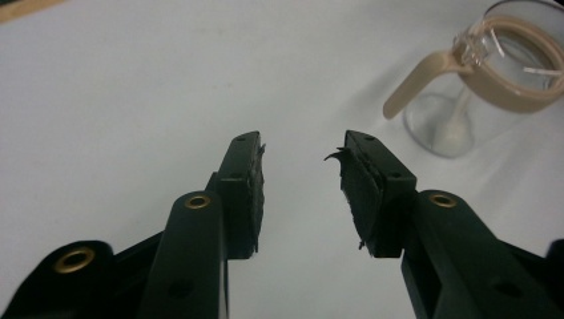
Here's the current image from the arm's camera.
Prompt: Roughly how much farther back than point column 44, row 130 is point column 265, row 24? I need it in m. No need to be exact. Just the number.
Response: 0.09

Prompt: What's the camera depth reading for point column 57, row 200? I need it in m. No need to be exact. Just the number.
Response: 0.21

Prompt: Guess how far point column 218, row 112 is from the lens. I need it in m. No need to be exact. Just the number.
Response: 0.26

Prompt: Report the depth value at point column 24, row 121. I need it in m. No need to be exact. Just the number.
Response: 0.23

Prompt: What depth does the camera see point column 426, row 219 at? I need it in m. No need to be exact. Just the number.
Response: 0.07

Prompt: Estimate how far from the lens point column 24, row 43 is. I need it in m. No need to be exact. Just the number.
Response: 0.26

